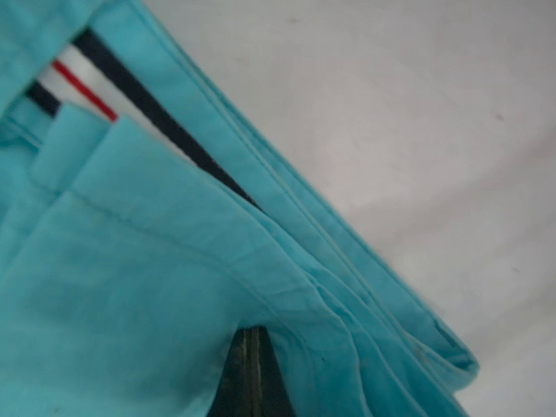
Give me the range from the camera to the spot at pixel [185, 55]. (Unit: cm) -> Approximately 6.5 cm.
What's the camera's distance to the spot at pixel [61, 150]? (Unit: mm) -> Roughly 58 mm.
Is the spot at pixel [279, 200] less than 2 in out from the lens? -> No.
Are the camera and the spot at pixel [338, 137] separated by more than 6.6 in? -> No.
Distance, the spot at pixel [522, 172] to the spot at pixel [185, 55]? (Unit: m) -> 0.124 m or so.
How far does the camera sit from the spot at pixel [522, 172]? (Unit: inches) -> It's roughly 3.8 in from the lens.
